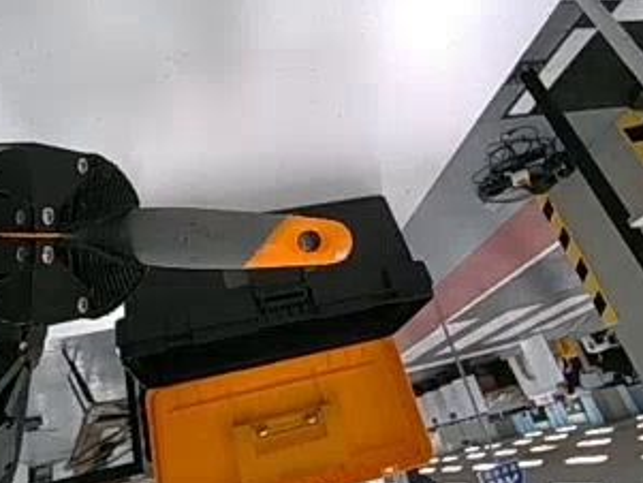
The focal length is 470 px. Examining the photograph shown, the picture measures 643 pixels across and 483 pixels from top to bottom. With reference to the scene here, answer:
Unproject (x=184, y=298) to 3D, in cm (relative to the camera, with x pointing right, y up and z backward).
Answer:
(-14.8, -6.1, -48.9)

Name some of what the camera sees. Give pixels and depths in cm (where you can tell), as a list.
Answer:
- blue-and-white emblem (503, 479)
- brush (195, 238): 17.8 cm

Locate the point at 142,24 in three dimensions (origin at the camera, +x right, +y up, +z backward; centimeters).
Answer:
(-12.0, 14.5, -29.7)

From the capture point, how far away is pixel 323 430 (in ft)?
2.144

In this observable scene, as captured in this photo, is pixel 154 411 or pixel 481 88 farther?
pixel 154 411

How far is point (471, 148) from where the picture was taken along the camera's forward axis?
2117 millimetres

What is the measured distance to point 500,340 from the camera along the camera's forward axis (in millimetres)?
6901

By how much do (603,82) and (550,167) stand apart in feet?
1.667

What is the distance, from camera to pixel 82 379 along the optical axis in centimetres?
333.6

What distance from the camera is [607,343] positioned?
29.353ft

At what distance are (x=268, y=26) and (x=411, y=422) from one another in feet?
1.824

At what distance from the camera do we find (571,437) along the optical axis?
7.578 metres

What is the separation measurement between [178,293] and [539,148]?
7.102 ft

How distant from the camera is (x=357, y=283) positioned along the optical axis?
0.532m

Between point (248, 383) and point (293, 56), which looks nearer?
point (293, 56)

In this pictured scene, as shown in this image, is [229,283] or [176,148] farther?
[229,283]

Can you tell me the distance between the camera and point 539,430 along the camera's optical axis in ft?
26.080

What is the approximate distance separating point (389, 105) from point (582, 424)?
30.520 ft
